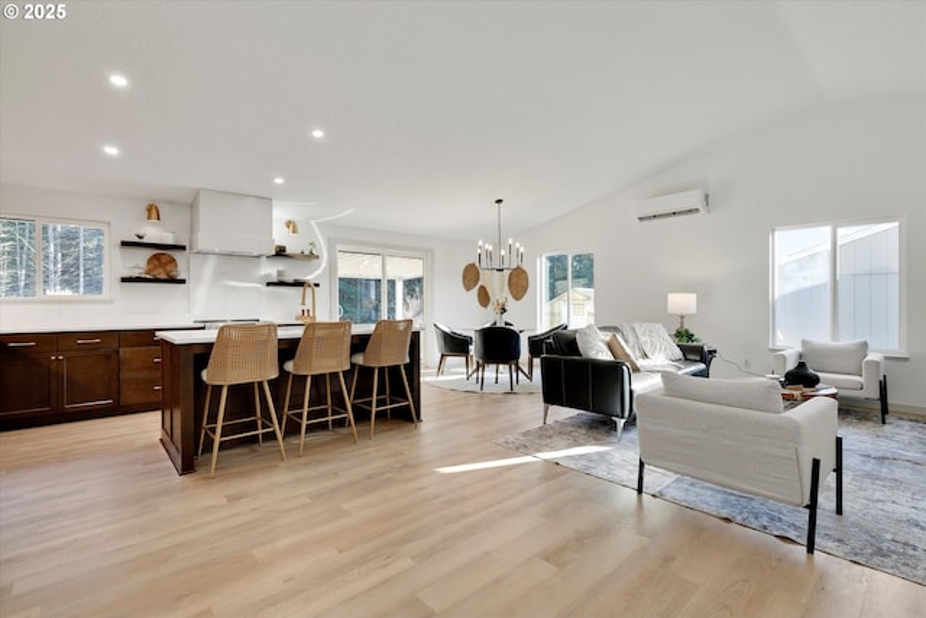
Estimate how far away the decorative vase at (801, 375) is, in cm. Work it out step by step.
Opposite edges: (783, 377), (820, 377)
Physical size ~ 29.2 cm
Size in the image = 820 - 783 = 37 px
Focal length ~ 440 px
Depth = focal length * physical size / size in the image = 440 * 29.2 / 37 = 347.2 cm
